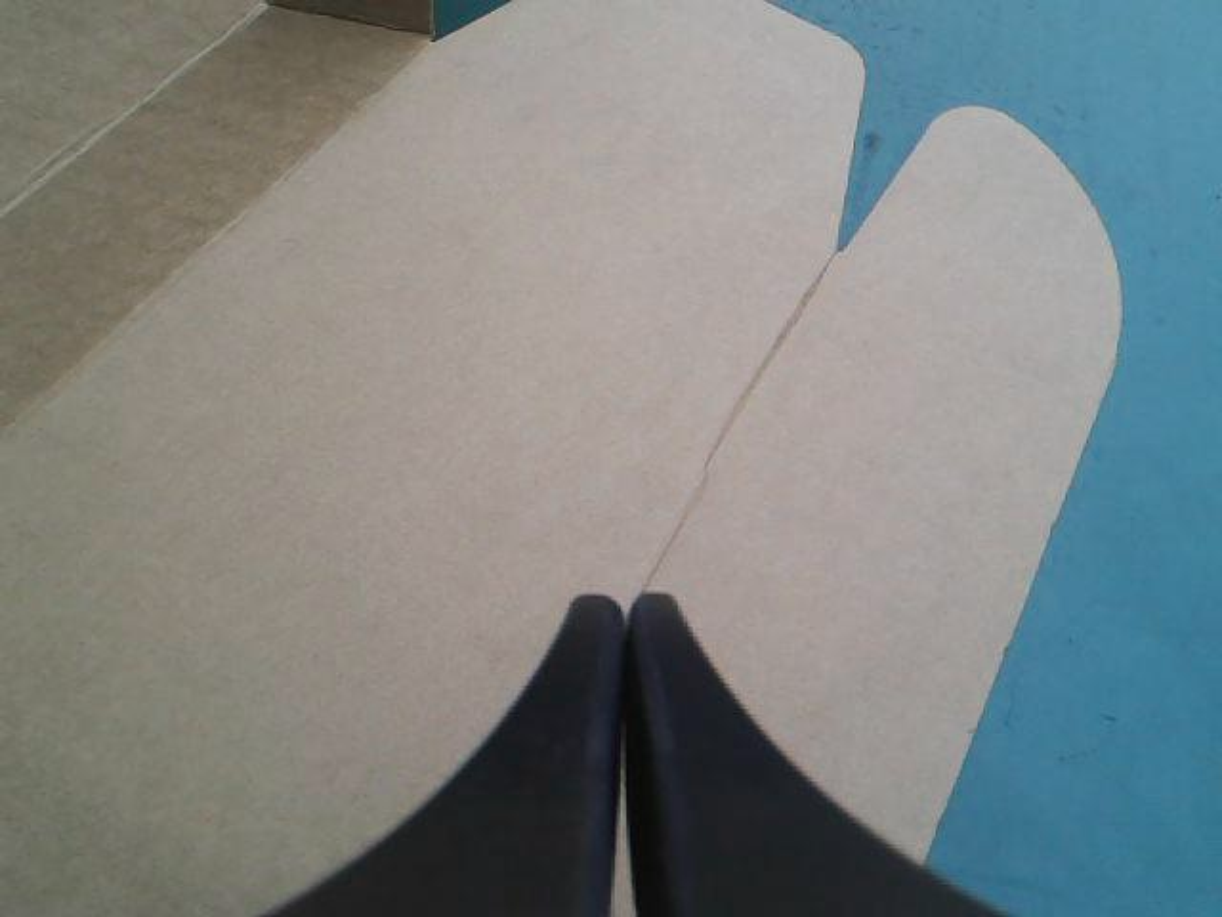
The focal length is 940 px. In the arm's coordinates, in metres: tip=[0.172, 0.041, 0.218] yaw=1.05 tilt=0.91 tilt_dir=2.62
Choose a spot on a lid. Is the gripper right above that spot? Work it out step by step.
Lid: pixel (384, 440)
Spot straight below the gripper: (603, 829)
Offset right in the image ≈ -0.072 m
Offset up in the image ≈ 0.113 m
Image right, in the arm's axes = (cos(yaw), sin(yaw)) = (cos(1.05), sin(1.05)) = (0.498, 0.867)
Image up, in the arm's axes = (-sin(yaw), cos(yaw)) = (-0.867, 0.498)
Move = offset right × image right + offset up × image up = -0.072 × (0.498, 0.867) + 0.113 × (-0.867, 0.498) = (-0.134, -0.006) m
New position = tip + move = (0.172, 0.041) + (-0.134, -0.006) = (0.038, 0.035) m
Length of the move = √((-0.134)² + (-0.006)²) = 0.134 m
Lined up (within 0.02 m)? 0.134 ≥ 0.02, so no
